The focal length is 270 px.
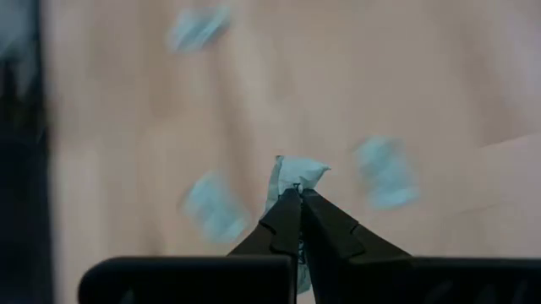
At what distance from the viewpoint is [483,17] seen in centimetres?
23.9

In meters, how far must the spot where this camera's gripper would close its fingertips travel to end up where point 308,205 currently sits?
0.02

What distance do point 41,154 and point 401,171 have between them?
319 mm

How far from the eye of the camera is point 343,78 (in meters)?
0.24

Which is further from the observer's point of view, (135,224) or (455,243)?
(135,224)

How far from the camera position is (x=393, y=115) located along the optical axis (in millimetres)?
229

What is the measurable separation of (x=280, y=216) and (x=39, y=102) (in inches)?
11.76

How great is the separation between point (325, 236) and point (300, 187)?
38 millimetres

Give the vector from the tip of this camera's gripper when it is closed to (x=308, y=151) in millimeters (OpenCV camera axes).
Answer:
(21, -20, 121)

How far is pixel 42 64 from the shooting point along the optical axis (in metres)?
0.27

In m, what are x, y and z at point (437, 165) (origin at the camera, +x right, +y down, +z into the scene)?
(0.133, 0.010, 0.218)

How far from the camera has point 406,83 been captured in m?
0.23

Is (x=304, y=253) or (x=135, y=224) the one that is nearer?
(x=304, y=253)

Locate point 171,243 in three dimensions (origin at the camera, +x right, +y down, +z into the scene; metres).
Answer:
(-0.082, 0.074, 0.225)

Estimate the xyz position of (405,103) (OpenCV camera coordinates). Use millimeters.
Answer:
(113, -42, 230)

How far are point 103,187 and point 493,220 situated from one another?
31.9cm

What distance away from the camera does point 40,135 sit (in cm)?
25.6

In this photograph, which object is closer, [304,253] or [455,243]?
[304,253]

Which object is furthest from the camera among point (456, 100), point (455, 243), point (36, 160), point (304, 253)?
point (36, 160)

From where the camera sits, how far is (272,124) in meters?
0.24

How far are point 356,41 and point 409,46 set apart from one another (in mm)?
46

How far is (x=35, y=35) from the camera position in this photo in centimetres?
28.0

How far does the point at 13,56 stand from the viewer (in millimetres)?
277

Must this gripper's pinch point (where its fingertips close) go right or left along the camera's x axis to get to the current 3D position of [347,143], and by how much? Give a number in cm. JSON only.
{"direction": "right", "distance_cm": 5.3}

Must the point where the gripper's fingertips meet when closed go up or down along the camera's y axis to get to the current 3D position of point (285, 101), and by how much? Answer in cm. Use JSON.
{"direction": "up", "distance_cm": 6.4}

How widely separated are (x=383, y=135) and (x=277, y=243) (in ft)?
0.62

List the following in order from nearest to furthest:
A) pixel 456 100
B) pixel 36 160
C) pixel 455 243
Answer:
pixel 455 243 → pixel 456 100 → pixel 36 160
